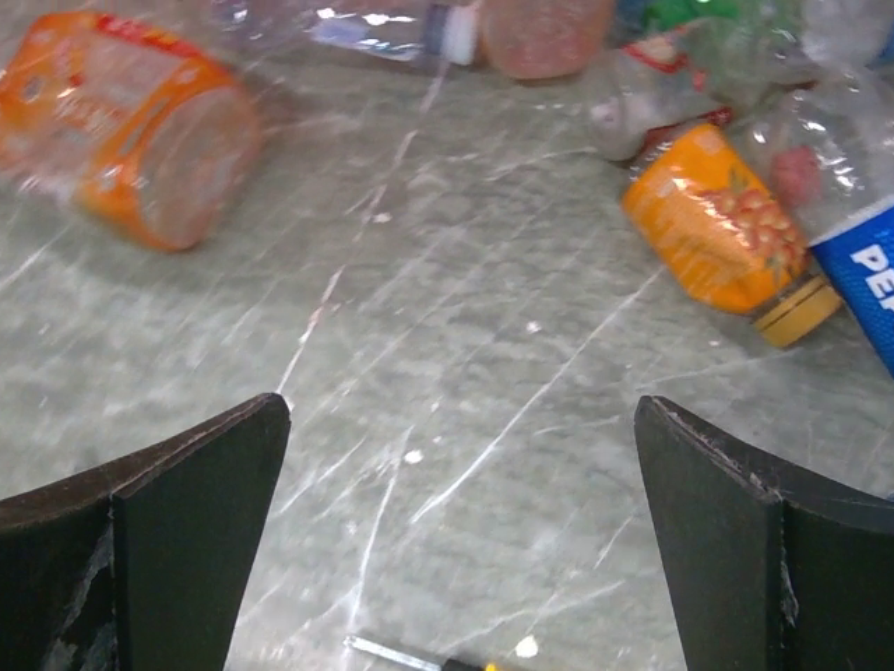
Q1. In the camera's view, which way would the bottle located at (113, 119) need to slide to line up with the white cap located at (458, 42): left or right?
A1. right

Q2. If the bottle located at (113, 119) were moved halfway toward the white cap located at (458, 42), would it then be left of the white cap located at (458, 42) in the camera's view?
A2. yes

